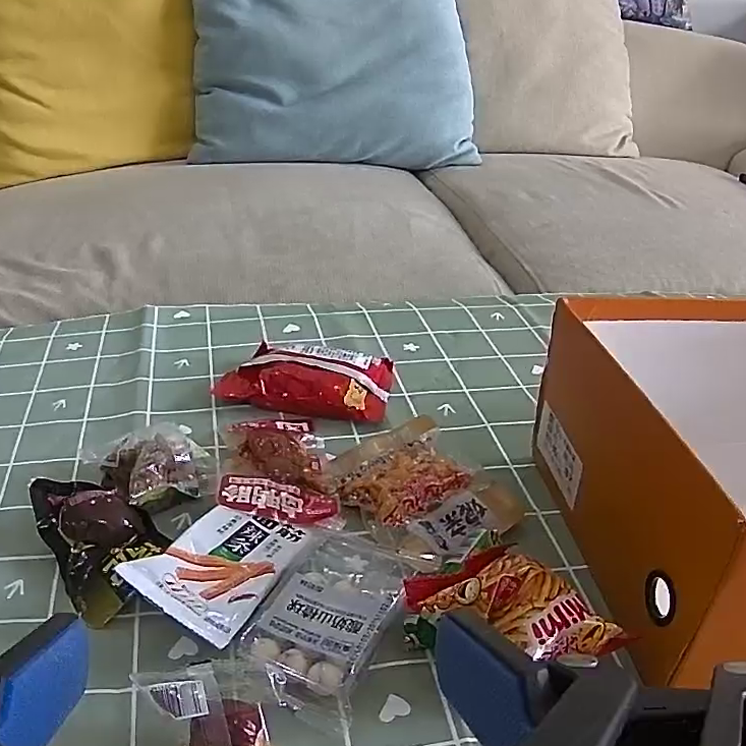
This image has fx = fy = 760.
[request] If a crop box centered on the dark snack packet seen at (91, 526) were slid until it was centered on the red snack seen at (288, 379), would it slide right or left?
[reply] Right.
[request] In a horizontally mirrored copy of this shot, the red snack sits on which side of the dark snack packet seen at (91, 526), right or left?
[reply] Left.
[request] Which side of the photo, top or bottom, should a crop start from so that the red snack disappears before the dark snack packet seen at (91, 526)?
[reply] Top.
